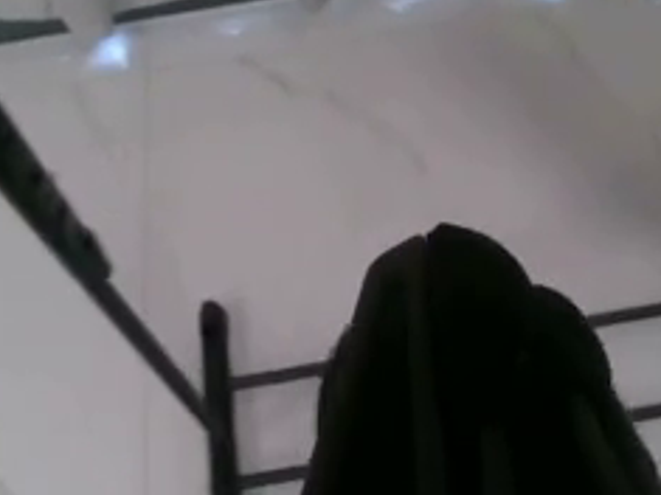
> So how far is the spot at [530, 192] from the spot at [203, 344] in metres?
approx. 0.53 metres
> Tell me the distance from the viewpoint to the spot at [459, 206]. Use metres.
approx. 1.35 metres
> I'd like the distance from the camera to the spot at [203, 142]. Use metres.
approx. 1.48 metres
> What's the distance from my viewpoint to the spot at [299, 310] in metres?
approx. 1.31 metres
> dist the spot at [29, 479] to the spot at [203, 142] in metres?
approx. 0.58 metres
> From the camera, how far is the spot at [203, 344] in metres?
approx. 1.27 metres
